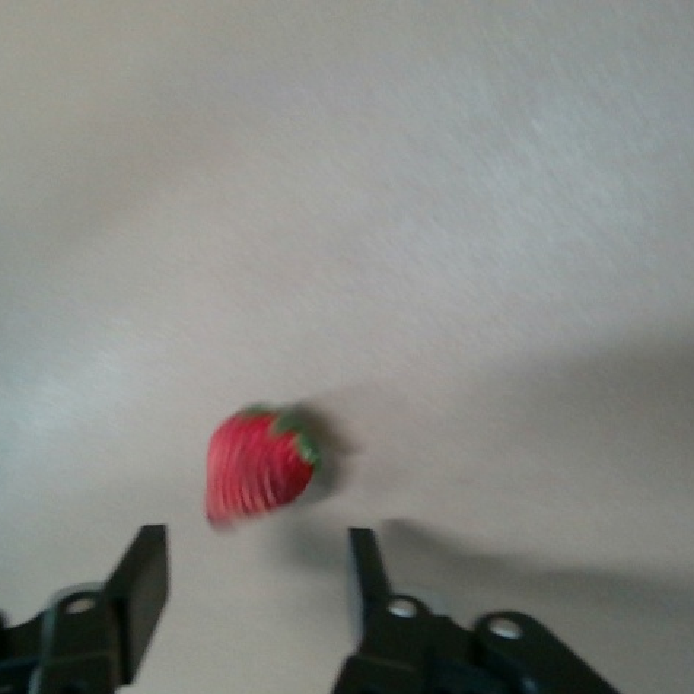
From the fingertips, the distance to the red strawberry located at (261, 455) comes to 31 mm.
